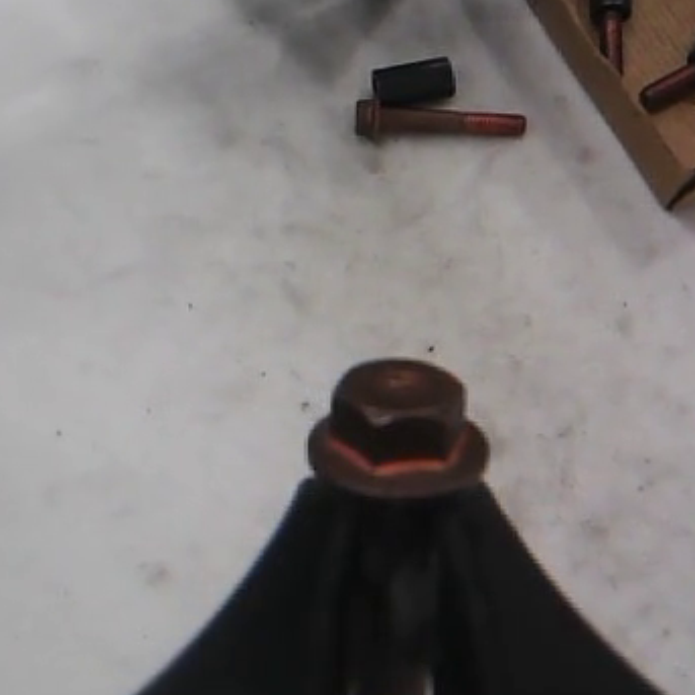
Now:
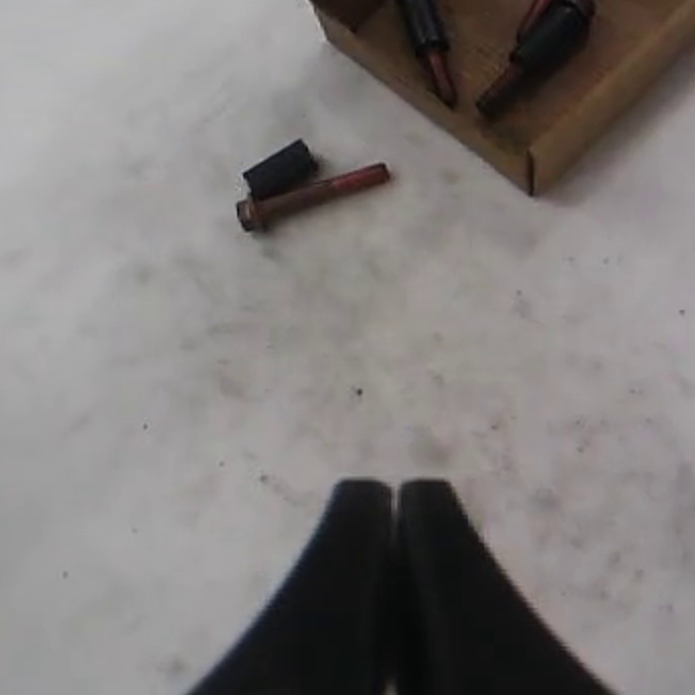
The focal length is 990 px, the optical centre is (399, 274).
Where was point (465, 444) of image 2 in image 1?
[526, 442]
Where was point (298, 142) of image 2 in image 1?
[444, 60]
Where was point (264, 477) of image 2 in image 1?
[304, 403]
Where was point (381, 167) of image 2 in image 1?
[521, 119]
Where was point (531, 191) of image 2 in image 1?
[670, 203]
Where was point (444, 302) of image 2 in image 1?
[544, 287]
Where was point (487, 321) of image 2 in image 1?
[583, 322]
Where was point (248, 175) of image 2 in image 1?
[378, 74]
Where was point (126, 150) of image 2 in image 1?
out of view
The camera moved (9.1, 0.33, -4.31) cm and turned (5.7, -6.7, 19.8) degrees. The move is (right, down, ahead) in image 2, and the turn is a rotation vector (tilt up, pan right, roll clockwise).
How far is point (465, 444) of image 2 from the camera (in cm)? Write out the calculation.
Same point in image 1: (526, 442)
Lens distortion: small
Without the rotation = (526, 442) rotated by (-5.7, 6.7, -19.8) degrees = (717, 473)
Disparity in x = 717 - 465 = 252 px
Pixels from centre = 717 - 399 = 318 px
Depth = (focal length · move right - pixels from centre · move ahead) / disparity = (990 · 9.1 - 318 · (-4.31)) / 252 = (9009 - (-1370.58)) / 252 = 10379.58 / 252 = 41.2 cm
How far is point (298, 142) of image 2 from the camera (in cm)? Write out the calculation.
Same point in image 1: (444, 60)
Lens distortion: small
Without the rotation = (444, 60) rotated by (-5.7, 6.7, -19.8) degrees = (499, 136)
Disparity in x = 499 - 298 = 201 px
Pixels from centre = 499 - 399 = 100 px
Depth = (focal length · move right - pixels from centre · move ahead) / disparity = (990 · 9.1 - 100 · (-4.31)) / 201 = (9009 - (-431)) / 201 = 9440 / 201 = 47.0 cm
